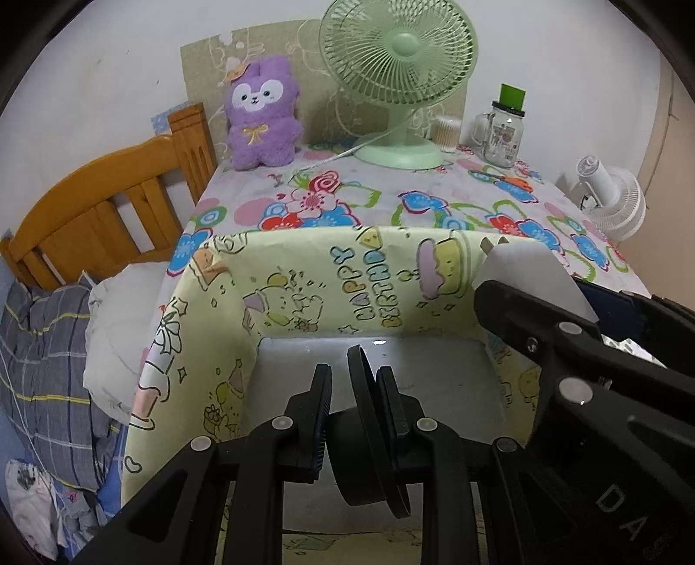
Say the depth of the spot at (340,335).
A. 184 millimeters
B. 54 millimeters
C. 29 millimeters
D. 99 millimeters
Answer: A
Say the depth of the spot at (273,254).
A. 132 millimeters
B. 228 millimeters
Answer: A
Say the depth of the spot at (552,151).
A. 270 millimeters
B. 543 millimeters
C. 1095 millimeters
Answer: B
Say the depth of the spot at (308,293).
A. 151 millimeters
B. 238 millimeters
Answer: A
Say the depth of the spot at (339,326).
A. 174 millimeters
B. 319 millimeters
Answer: A
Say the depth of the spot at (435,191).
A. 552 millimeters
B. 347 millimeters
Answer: B
